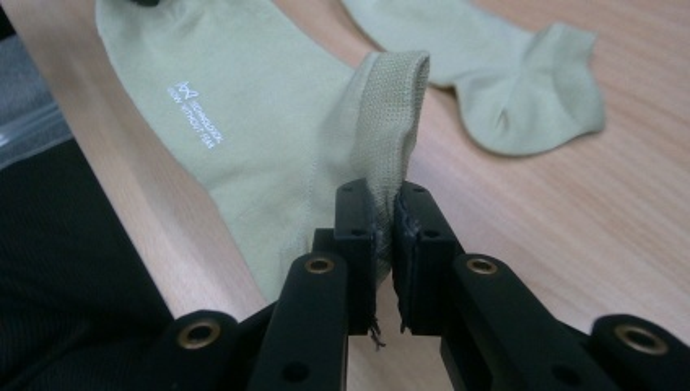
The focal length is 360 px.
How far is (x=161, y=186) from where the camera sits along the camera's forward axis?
0.627 feet

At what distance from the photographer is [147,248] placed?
17.4 cm

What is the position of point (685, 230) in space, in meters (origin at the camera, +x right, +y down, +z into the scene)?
(0.152, 0.016, 0.156)

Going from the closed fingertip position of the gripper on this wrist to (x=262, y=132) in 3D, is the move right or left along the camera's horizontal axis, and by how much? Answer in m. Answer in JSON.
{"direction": "left", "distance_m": 0.039}

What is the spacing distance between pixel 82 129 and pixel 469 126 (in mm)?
231

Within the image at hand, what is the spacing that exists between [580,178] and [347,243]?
15.7 centimetres

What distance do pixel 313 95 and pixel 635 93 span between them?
0.183m

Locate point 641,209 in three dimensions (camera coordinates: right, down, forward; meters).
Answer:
(0.138, 0.007, 0.162)

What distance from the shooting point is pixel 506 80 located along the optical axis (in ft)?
0.673

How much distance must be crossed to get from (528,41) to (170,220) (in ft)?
0.771

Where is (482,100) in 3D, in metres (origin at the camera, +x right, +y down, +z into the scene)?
(0.077, -0.053, 0.198)

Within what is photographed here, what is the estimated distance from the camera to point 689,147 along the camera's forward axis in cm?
17.5

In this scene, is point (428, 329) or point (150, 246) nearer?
point (428, 329)

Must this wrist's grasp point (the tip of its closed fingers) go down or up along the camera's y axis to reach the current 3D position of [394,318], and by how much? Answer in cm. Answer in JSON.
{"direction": "down", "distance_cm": 4.5}

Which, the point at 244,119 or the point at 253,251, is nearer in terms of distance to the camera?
the point at 253,251

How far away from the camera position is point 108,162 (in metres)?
0.203

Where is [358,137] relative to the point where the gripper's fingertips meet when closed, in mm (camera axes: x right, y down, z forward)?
(-5, -22, -19)

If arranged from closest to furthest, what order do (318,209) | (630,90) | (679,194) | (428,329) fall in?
(428,329), (318,209), (679,194), (630,90)

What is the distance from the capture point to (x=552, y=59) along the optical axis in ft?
0.691

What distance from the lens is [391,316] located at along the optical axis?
147 mm

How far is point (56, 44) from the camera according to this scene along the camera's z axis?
10.27 inches

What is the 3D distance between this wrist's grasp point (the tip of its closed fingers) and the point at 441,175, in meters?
0.081

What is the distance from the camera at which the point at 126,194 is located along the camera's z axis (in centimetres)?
19.1

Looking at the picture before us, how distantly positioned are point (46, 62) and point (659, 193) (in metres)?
0.384

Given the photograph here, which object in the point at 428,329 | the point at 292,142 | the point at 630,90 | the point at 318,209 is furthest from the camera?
the point at 630,90

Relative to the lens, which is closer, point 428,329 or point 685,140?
point 428,329

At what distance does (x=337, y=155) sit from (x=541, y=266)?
4.42 inches
